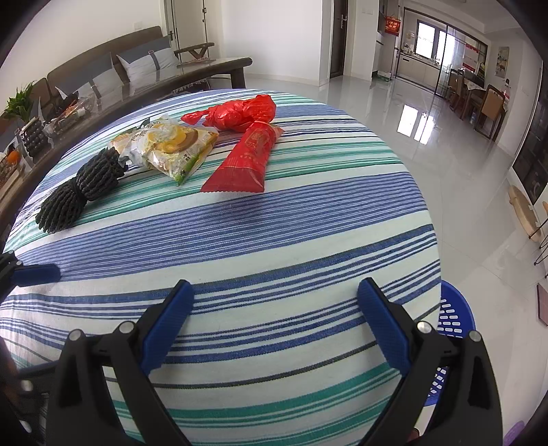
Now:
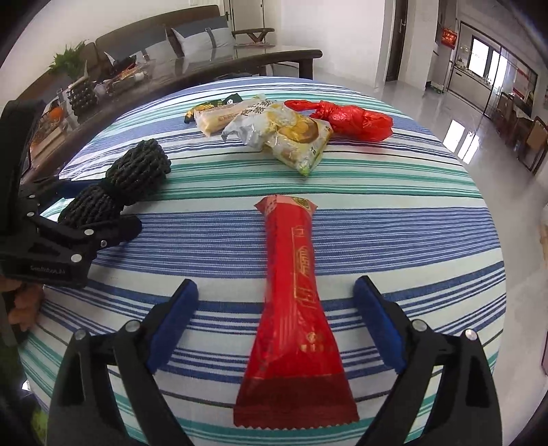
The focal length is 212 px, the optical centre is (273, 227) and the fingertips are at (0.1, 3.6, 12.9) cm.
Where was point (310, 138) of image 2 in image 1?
[184, 147]
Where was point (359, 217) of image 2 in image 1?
[222, 209]
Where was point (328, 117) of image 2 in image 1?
[215, 121]
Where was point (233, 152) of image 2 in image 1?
[135, 173]
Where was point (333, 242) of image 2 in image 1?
[190, 234]
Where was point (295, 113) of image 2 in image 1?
[178, 126]
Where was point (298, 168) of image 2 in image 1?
[172, 177]
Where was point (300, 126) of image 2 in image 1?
[178, 138]
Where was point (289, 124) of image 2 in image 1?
[167, 139]
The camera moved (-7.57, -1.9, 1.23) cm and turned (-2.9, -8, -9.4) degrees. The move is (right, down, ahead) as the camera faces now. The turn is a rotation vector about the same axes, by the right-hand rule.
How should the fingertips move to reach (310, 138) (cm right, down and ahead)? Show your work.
In image 1: (184, 147)
Lens distortion: too large to triangulate
Depth by eye ≈ 16.8 cm
Right of the camera ≈ 3.1 cm
Down from the camera ≈ -7.6 cm
From the fingertips = (right, down, depth) - fingertips = (3.1, -7.6, 16.8) - (0.1, 3.6, 12.9) = (3.0, -11.2, 3.9) cm
Between the fingers? no
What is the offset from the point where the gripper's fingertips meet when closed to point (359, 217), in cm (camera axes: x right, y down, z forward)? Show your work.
In image 1: (222, 209)
Lens distortion: small
Corrected for the turn = (222, 209) rotated by (2.9, 8, 9.4) degrees = (257, 193)
Shift in x = 257 - 359 = -102 px
Pixels from centre = 257 - 273 = -16 px
Depth = (focal length · move right - pixels from centre · move ahead) / shift = (212 · (-7.57) - (-16) · 1.23) / (-102) = (-1604.84 - (-19.68)) / (-102) = -1585.16 / (-102) = 15.5 cm
Right of the camera ≈ 6.7 cm
Down from the camera ≈ -0.8 cm
From the fingertips = (right, down, depth) - fingertips = (6.7, -0.8, 15.5) - (0.1, 3.6, 12.9) = (6.6, -4.4, 2.6) cm
Between the fingers? no
